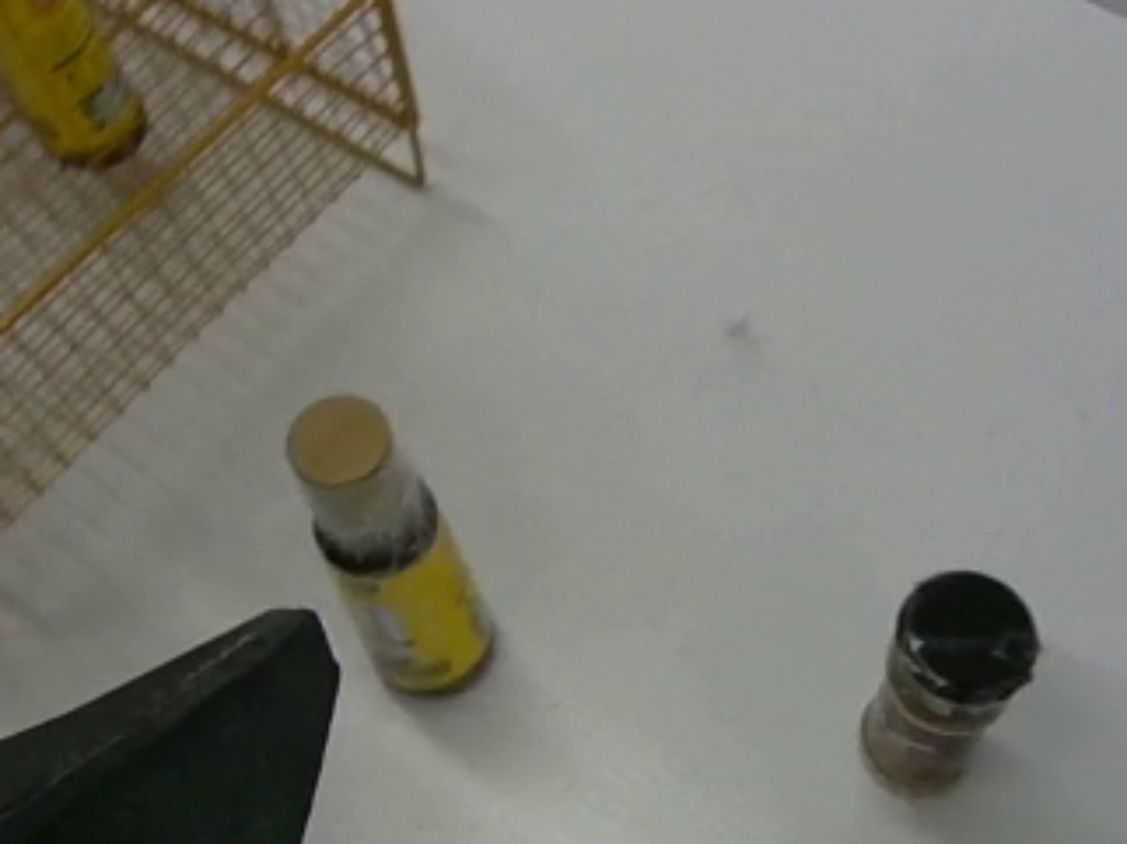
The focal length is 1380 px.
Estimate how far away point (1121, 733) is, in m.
0.489
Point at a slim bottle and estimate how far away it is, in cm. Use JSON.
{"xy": [40, 40], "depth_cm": 49.5}
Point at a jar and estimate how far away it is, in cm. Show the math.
Location: (967, 646)
Edges: (888, 665), (1007, 707)
Size in pixels = √((1007 - 888)² + (707 - 665)²) = 126 px
True size ≈ 3.5 cm
Depth = focal length × true size / size in pixels = 1380 × 3.5 / 126 = 38.3 cm
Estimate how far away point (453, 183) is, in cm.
60.5
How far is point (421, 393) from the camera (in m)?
0.551
